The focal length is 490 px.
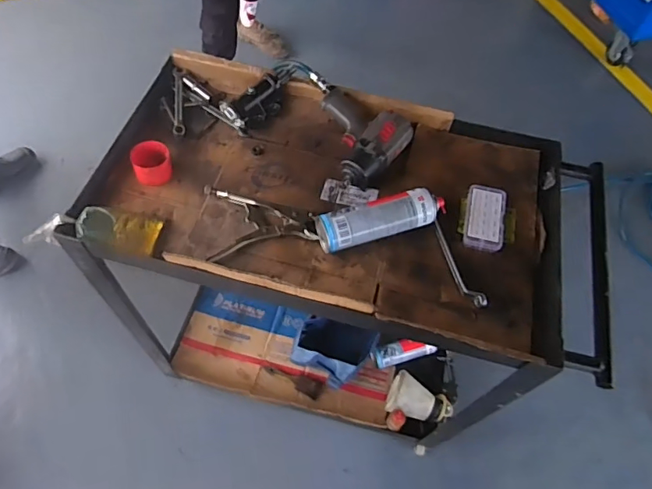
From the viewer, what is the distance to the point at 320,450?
148.8 cm

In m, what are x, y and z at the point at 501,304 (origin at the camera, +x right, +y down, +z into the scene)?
(0.285, 0.098, 0.788)

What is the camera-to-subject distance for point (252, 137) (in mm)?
957

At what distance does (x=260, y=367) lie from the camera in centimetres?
148.2

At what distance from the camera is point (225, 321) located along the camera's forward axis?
5.068 ft

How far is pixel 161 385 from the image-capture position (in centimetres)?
149.1

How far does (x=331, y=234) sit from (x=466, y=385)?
0.854 metres

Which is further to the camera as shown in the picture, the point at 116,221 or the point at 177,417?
the point at 177,417

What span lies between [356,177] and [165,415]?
103.7 cm

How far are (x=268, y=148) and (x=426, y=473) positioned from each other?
137.5 cm

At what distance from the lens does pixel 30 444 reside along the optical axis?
142.5 centimetres

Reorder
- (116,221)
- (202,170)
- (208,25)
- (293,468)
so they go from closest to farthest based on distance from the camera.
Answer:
(116,221), (202,170), (293,468), (208,25)

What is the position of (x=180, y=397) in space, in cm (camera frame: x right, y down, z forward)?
(-44.5, 46.9, 148.7)

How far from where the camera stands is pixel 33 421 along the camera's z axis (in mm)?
1453

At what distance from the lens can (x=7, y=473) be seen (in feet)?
4.552

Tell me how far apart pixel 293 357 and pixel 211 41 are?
1235 millimetres

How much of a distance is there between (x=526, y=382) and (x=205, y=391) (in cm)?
99.8

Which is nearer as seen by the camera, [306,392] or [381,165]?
[381,165]

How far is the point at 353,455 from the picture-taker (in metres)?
1.491

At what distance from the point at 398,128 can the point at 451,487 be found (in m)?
1.433

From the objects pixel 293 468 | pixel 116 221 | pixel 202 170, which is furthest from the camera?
pixel 293 468

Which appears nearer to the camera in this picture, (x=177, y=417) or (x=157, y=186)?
(x=157, y=186)

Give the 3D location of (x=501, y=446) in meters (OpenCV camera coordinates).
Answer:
(0.646, 0.743, 1.783)
